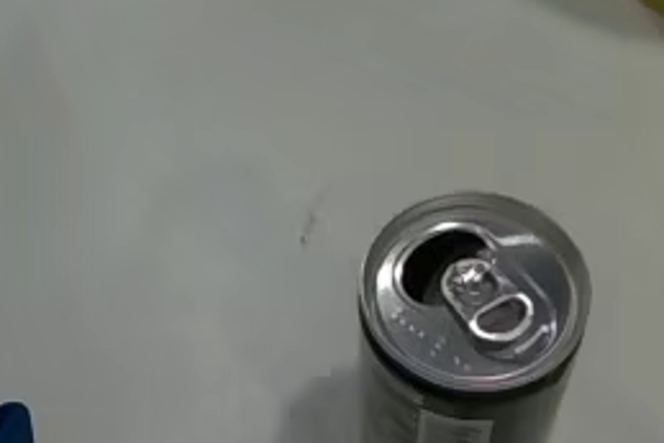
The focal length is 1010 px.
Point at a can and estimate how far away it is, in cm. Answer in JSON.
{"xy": [470, 339], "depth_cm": 22.1}
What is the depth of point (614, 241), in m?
0.36
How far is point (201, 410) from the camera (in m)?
0.31
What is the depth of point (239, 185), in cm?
37.1
